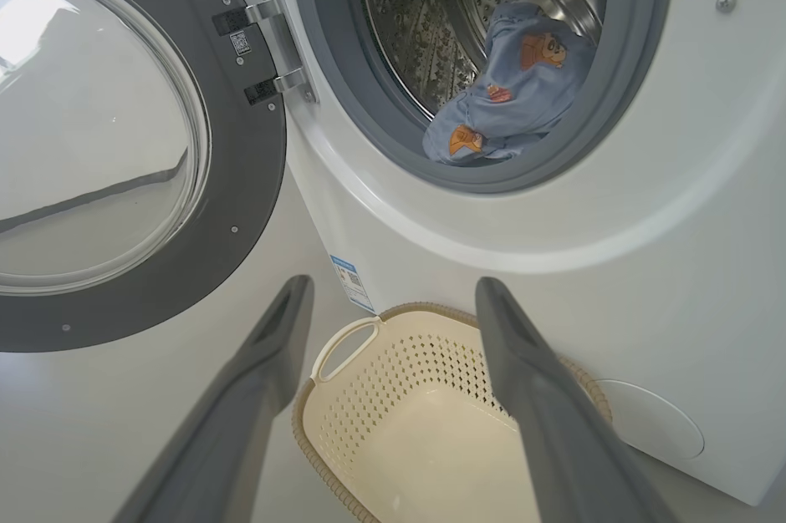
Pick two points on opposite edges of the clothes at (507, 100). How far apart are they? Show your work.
True size ≈ 14.5 cm
Edge pixels: (473, 161), (554, 19)
Apparent size = √((554 − 473)² + (161 − 19)²) = 163 px
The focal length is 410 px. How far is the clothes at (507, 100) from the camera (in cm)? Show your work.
Distance = focal length × true size ÷ apparent size = 410 × 14.5 ÷ 163 = 36.5 cm
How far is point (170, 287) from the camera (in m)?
0.480
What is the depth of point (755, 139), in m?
0.208
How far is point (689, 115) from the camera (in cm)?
23.8
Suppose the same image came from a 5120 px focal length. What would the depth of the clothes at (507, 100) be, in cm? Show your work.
Distance = focal length × true size ÷ apparent size = 5120 × 14.5 ÷ 163 = 455.5 cm
